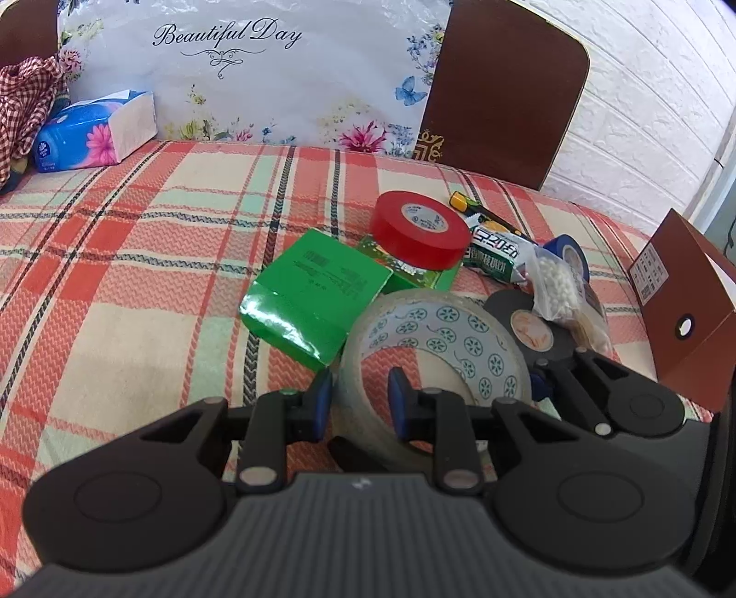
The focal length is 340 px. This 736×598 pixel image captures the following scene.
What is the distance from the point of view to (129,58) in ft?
0.84

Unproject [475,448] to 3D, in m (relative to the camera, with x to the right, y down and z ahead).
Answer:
(0.026, 0.034, 0.069)

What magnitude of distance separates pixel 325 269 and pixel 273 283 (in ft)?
0.10

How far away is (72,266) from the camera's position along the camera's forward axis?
17.9cm

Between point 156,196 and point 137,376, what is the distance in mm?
172

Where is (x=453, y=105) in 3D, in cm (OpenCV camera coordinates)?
(11.4, -23.2, 35.7)

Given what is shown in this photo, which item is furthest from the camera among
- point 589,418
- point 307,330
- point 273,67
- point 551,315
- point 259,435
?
point 273,67

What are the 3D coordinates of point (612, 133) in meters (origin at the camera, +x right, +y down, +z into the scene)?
(0.410, -0.266, 0.395)

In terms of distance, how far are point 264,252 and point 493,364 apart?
0.16 meters

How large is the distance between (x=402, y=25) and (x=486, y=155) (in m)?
0.20

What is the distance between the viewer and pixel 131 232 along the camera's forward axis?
0.21 metres

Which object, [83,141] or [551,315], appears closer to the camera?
[551,315]

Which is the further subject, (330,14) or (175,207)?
(330,14)

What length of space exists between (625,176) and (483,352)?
56.5cm

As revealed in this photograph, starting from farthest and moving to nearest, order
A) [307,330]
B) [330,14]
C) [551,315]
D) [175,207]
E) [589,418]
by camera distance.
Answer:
[330,14]
[175,207]
[551,315]
[307,330]
[589,418]

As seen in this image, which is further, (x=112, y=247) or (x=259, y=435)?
(x=112, y=247)

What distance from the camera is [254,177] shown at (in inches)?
11.36

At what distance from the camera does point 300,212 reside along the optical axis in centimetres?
26.6

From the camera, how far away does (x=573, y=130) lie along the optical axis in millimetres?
398

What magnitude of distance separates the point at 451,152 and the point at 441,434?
405 mm

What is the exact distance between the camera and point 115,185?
0.24m

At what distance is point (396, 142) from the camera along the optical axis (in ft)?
1.28

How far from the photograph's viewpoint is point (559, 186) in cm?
47.1
